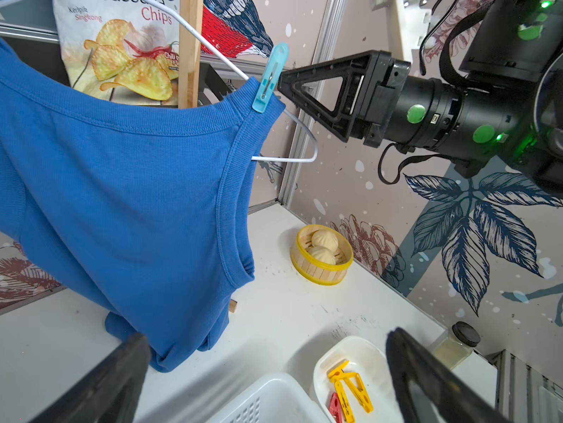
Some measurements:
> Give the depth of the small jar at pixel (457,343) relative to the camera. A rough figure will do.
50 centimeters
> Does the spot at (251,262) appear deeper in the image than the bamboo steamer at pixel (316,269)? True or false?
False
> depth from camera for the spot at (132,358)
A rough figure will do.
8 centimeters
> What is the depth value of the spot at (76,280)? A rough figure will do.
30 centimeters
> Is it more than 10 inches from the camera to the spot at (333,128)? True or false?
False
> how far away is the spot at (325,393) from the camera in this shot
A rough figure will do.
43 centimeters
